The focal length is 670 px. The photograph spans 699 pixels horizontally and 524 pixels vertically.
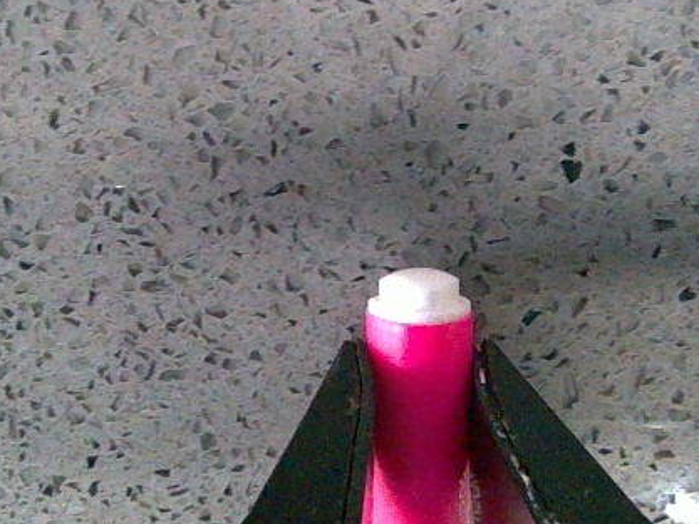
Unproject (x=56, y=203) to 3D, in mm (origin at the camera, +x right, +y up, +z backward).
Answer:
(-47, 9, -105)

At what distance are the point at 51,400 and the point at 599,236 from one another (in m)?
0.09

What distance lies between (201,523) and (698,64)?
0.10 m

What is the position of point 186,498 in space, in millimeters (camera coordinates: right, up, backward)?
(-26, -38, -111)

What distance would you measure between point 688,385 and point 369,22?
73mm

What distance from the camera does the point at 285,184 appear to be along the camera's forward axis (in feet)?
0.34

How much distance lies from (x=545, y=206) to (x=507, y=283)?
0.043 feet

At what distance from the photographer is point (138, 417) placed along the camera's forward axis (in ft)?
0.36

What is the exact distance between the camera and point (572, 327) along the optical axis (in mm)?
103

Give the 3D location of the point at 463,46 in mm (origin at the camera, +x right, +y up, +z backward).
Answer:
(17, 32, -97)

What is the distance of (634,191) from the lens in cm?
9.9

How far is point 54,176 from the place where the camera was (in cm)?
10.4

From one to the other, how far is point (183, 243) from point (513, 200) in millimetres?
51

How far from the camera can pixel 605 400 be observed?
10.4 centimetres

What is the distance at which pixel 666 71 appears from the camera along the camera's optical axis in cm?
9.6

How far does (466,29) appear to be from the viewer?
97mm

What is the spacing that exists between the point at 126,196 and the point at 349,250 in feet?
0.12

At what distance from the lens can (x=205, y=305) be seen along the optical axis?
106mm
